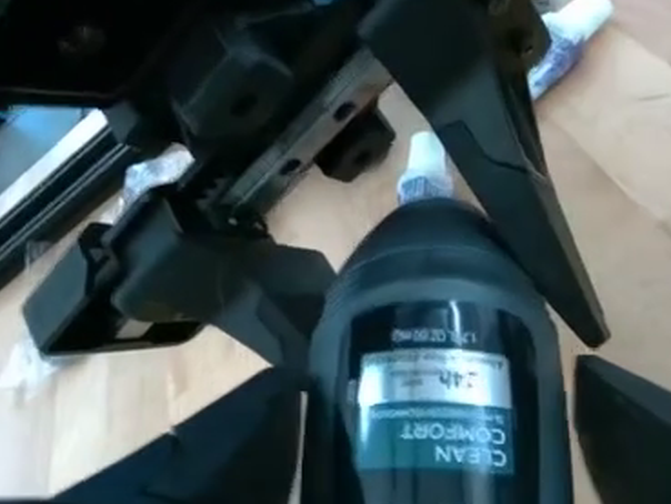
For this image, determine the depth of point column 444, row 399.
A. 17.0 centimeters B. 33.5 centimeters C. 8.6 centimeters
C.
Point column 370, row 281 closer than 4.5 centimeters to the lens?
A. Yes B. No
B.
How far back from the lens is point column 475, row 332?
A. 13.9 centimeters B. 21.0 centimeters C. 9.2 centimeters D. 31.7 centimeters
C.
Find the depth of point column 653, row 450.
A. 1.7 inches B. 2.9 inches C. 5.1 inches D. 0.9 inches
B.
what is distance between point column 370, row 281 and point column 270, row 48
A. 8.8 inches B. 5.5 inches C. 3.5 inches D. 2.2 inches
D.
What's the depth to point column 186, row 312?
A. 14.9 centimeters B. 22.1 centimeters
A.
